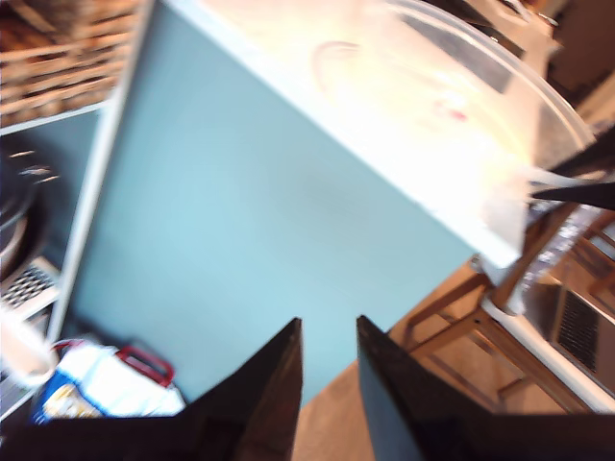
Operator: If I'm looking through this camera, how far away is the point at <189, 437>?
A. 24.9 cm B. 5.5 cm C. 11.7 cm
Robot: B
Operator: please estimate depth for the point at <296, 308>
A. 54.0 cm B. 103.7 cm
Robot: A
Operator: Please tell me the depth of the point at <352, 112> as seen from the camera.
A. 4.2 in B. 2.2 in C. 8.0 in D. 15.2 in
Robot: D
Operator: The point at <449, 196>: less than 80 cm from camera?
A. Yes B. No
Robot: A
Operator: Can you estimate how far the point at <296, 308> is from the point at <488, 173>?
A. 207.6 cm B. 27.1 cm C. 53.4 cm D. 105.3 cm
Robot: B
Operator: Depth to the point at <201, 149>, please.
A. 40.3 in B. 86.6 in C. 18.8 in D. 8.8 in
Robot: C
